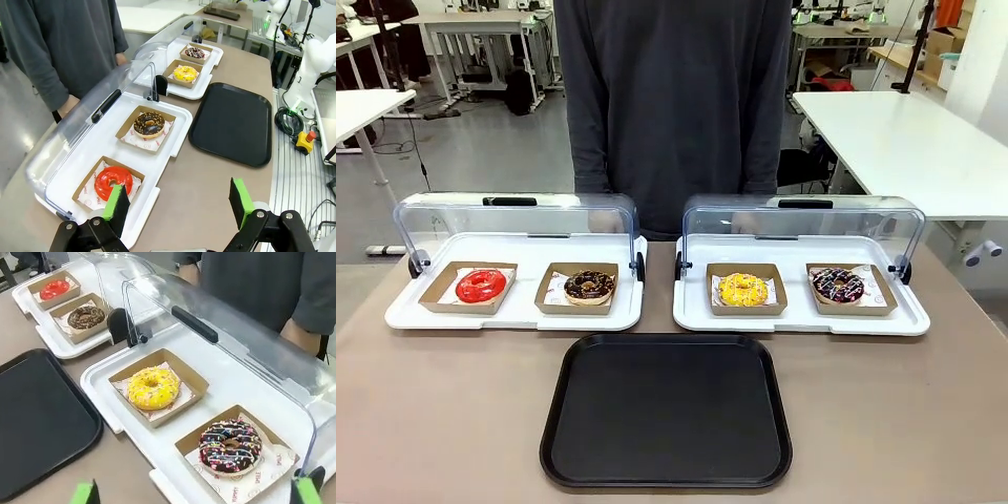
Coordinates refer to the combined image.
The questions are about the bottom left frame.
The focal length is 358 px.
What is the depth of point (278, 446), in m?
0.510
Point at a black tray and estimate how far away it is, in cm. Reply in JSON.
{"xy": [22, 422], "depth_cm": 63.6}
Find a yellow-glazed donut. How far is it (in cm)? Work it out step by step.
Location: (153, 388)
Edges: (128, 388), (178, 388)
Apparent size = 178 − 128 = 50 px
Actual size ≈ 8.8 cm
Depth = focal length × actual size ÷ apparent size = 358 × 8.8 ÷ 50 = 63.0 cm
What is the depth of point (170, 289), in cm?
56.7
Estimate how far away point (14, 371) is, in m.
0.748
